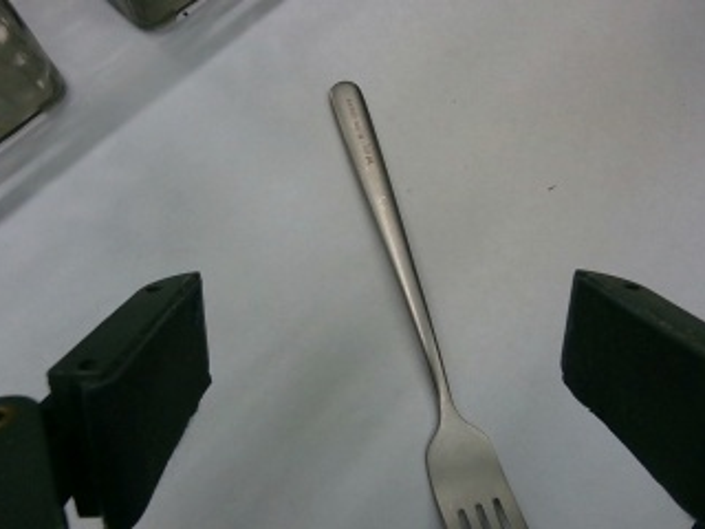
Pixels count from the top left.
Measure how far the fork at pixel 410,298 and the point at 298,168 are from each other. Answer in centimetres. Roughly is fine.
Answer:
6
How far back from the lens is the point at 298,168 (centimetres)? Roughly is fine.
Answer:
18
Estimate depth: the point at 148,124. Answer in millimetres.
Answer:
179
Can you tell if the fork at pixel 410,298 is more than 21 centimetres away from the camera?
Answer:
No
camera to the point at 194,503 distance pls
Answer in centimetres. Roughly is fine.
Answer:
14
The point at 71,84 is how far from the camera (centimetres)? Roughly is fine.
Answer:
18
